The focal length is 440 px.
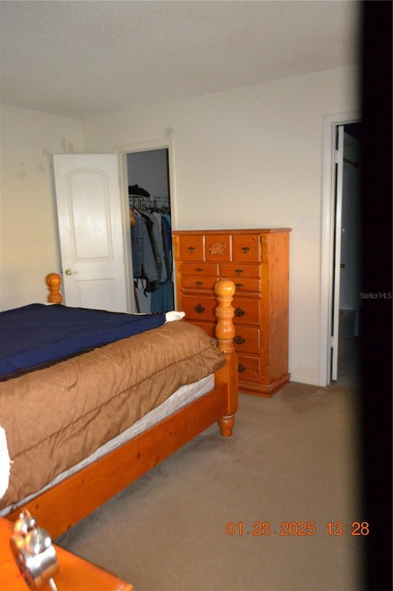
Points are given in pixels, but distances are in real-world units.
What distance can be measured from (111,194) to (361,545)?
164 inches

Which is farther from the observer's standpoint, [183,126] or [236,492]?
[183,126]

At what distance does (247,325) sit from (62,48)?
2.24 m

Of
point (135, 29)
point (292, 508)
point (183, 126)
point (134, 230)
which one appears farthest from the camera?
point (134, 230)

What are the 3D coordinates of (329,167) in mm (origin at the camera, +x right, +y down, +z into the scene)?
(1001, -962, 3293)

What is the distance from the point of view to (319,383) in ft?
11.7

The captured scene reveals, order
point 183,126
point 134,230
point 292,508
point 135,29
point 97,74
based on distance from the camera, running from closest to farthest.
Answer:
point 292,508 → point 135,29 → point 97,74 → point 183,126 → point 134,230

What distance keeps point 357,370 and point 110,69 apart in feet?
10.4

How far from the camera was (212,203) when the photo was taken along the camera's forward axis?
3.85m

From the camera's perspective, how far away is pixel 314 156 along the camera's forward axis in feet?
11.0

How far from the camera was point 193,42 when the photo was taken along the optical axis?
268cm

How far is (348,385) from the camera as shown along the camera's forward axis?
3498mm

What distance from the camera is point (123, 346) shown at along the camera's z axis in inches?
81.5

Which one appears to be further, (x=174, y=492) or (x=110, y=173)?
(x=110, y=173)

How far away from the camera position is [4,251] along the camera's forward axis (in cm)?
387

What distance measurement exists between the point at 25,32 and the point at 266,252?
2.02 m

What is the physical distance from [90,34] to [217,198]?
165 cm

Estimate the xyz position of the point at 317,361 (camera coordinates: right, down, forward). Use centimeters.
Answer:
(98, 54, 356)

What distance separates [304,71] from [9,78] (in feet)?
7.11

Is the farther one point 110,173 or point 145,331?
point 110,173

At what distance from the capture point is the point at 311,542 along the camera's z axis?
1.84 metres

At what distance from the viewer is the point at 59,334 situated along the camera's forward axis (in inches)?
90.6

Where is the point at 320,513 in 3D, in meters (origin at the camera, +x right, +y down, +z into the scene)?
(0.57, 1.00, 2.00)
